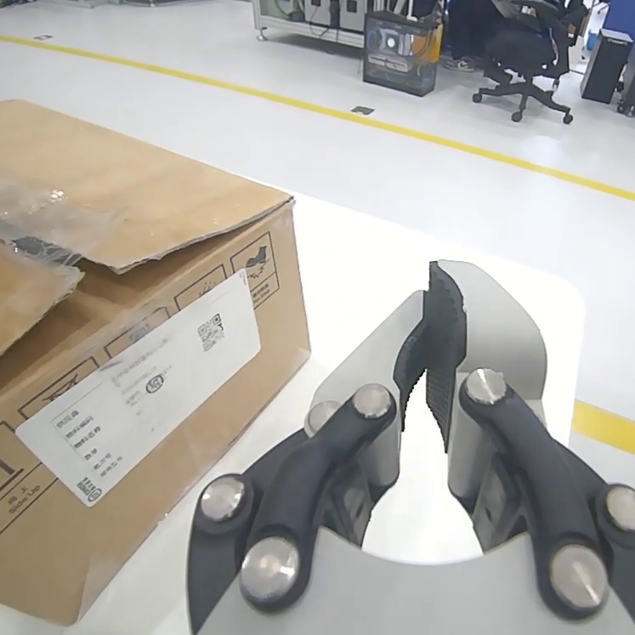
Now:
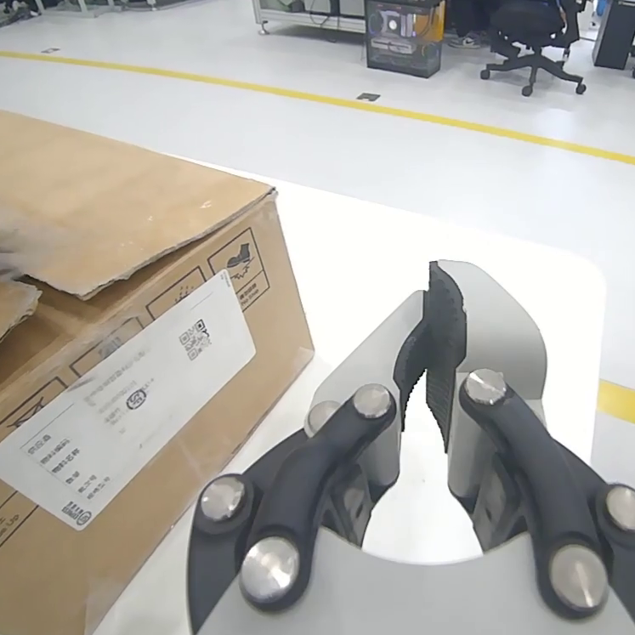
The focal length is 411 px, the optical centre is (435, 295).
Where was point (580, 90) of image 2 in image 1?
[567, 120]
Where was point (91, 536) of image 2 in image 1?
[98, 513]
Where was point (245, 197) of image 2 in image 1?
[266, 202]
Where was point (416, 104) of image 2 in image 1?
[409, 120]
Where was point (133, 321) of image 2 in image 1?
[162, 310]
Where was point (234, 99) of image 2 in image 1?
[227, 101]
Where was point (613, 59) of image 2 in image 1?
[600, 92]
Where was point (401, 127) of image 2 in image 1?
[393, 141]
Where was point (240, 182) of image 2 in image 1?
[262, 189]
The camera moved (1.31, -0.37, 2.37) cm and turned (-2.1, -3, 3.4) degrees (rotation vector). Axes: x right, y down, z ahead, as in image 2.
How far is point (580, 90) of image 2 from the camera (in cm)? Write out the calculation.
In image 1: (567, 120)
Lens distortion: small
Without the rotation = (567, 120) rotated by (2.1, 3, -3.4) degrees = (582, 90)
Shift in x = 582 - 580 = 2 px, too small to triangulate
Depth by eye: about 250.7 cm
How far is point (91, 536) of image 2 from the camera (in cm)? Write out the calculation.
In image 1: (98, 513)
Lens distortion: too large to triangulate
Depth by eye: about 19.5 cm
